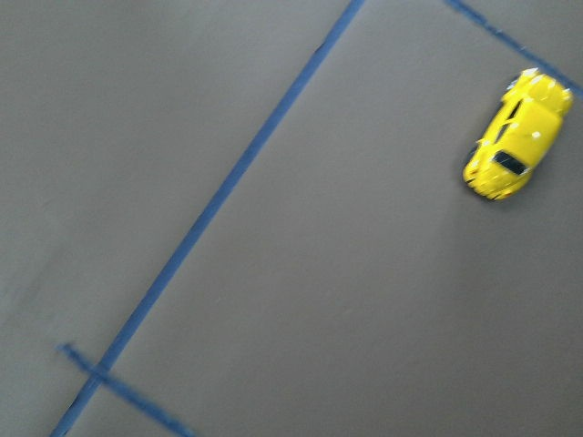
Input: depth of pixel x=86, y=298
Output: approx. 0.323 metres
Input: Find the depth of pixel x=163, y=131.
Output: approx. 0.338 metres
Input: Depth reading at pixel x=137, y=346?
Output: approx. 0.322 metres
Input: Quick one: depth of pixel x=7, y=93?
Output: approx. 0.334 metres
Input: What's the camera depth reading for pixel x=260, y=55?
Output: approx. 0.349 metres
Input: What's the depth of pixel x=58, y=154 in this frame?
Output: approx. 0.332 metres
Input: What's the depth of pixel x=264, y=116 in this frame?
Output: approx. 0.345 metres
